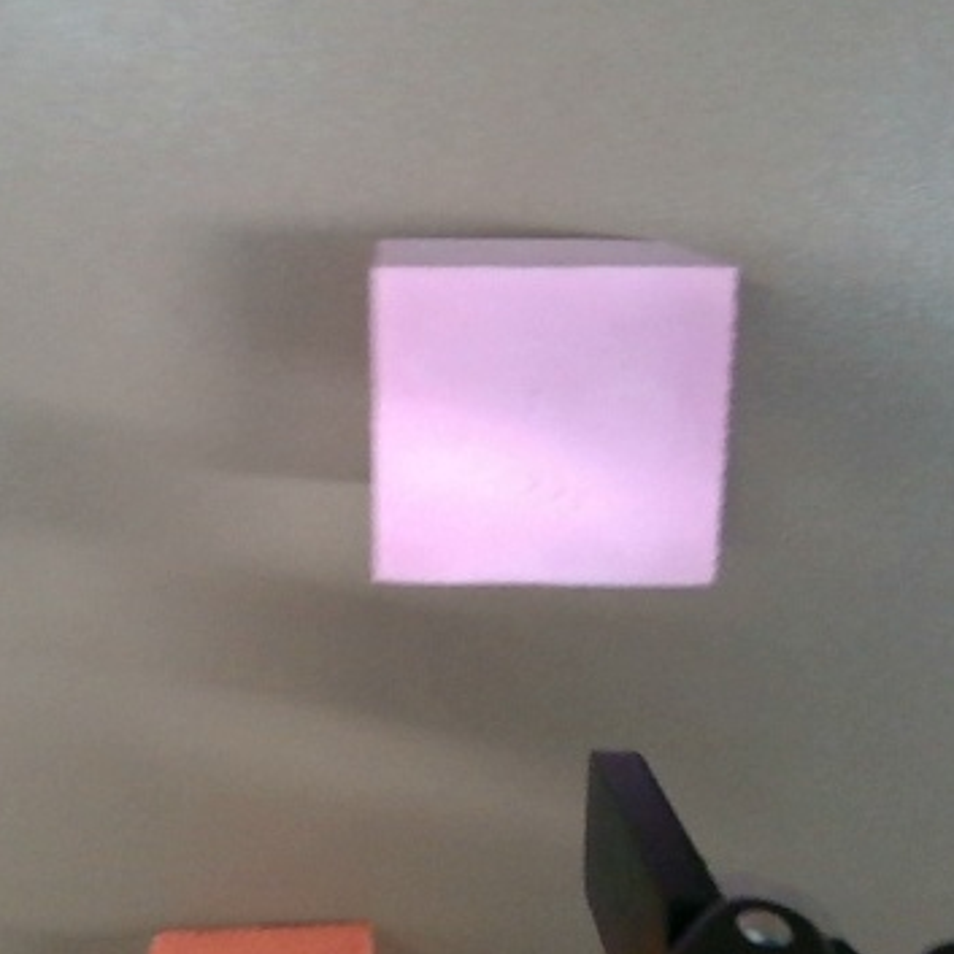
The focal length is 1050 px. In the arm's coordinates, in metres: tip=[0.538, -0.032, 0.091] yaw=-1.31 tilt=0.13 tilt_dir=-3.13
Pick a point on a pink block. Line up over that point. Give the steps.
Pink block: pixel (549, 371)
Going straight down, the gripper lands at: (317, 575)
Error right in the image: about 0.046 m
Error up in the image: about 0.061 m
Image right, in the arm's axes = (cos(yaw), sin(yaw)) = (cos(-1.31), sin(-1.31)) = (0.258, -0.966)
Image up, in the arm's axes = (-sin(yaw), cos(yaw)) = (0.966, 0.258)
Move = error right * image right + error up * image up = 0.046 * (0.258, -0.966) + 0.061 * (0.966, 0.258) = (0.071, -0.029) m
New position = tip + move = (0.538, -0.032) + (0.071, -0.029) = (0.609, -0.061) m
Distance to move = sqrt(0.071^2 + (-0.029)^2) = 0.077 m
Already lined up (within 0.02 m)? 0.077 >= 0.02, so no
